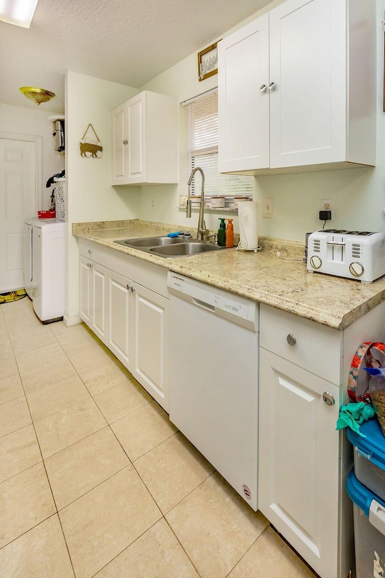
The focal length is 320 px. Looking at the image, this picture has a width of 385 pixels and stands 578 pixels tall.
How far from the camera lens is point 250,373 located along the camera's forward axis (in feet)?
3.69

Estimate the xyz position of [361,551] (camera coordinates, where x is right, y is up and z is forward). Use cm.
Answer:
(48, -75, 91)

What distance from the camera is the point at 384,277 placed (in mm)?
1213

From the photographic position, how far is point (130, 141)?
2727mm

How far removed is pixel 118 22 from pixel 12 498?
274 cm

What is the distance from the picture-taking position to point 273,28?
1377 mm

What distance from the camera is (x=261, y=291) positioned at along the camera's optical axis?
3.51ft

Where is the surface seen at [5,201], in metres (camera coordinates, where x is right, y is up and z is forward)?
(-2.42, 1.13, 4.11)

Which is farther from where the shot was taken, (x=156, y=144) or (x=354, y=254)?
(x=156, y=144)

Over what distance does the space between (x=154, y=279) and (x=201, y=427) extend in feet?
2.50

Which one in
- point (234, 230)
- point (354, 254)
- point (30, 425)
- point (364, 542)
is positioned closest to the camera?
point (364, 542)

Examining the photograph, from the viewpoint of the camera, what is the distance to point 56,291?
3189mm

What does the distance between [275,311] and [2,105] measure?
14.6 feet

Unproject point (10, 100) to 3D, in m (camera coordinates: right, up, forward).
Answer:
(-2.14, 2.21, 3.75)

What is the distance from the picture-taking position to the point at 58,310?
3.24 meters

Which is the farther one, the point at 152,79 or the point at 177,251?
the point at 152,79

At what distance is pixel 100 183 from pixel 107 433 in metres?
2.34

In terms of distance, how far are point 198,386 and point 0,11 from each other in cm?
244

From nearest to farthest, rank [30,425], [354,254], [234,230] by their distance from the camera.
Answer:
1. [354,254]
2. [30,425]
3. [234,230]

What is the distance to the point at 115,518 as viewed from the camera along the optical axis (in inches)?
49.5

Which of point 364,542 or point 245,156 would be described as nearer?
point 364,542

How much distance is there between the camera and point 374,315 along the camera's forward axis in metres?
1.05

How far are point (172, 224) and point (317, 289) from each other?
1942mm
